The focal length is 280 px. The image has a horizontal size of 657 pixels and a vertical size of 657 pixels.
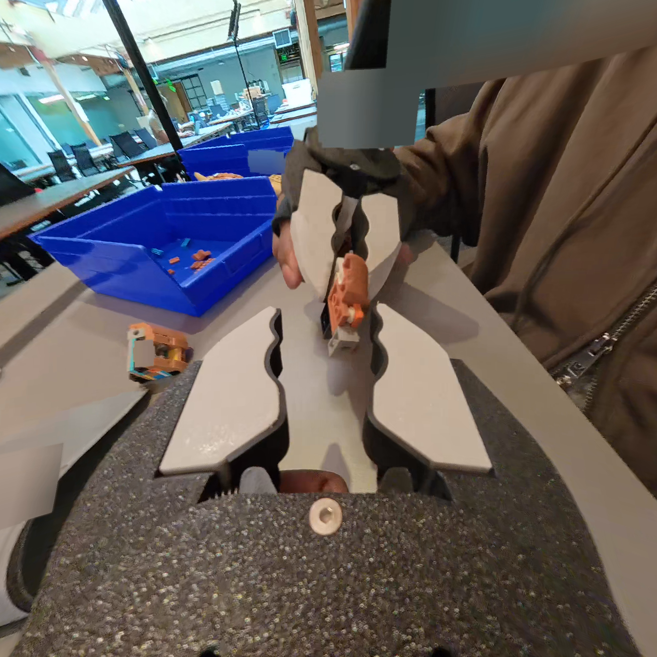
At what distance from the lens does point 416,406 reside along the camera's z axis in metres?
0.076

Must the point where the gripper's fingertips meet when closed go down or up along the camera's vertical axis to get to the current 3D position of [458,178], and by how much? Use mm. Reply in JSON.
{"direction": "up", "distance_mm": 177}

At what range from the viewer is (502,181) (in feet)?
0.882

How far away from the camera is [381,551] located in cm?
4.5

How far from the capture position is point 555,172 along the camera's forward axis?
0.224 metres

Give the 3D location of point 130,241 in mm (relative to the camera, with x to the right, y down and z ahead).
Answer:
(-354, -156, 492)

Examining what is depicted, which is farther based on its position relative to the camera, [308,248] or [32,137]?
[32,137]

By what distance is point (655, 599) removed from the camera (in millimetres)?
118

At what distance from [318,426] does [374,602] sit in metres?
0.170

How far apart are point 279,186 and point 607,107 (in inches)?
15.51

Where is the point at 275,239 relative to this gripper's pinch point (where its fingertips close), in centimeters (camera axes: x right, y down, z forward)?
(-4.0, -5.9, 6.9)

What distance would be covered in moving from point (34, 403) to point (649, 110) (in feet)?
1.803

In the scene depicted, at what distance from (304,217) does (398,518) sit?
149mm

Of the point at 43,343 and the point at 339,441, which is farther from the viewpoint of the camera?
the point at 43,343

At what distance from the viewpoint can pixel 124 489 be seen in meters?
0.058

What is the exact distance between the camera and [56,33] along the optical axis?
4.457 meters

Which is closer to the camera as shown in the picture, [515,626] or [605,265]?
[515,626]

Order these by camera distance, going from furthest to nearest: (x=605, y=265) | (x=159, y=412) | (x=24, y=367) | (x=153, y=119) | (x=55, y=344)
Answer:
(x=153, y=119), (x=55, y=344), (x=24, y=367), (x=605, y=265), (x=159, y=412)

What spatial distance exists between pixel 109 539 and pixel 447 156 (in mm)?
417

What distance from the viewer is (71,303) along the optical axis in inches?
17.49

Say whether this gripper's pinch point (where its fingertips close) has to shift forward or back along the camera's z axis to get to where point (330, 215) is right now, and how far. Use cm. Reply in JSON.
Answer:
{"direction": "forward", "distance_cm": 2.1}

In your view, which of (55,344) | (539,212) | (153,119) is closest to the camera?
(539,212)

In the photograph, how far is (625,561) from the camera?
127 millimetres

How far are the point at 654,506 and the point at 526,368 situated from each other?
0.094 m

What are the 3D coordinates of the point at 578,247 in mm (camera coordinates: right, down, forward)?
(180, -59, 199)

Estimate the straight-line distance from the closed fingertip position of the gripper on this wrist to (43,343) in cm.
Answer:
44.3

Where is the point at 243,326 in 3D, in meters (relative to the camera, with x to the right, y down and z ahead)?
(-0.034, -0.001, 0.109)
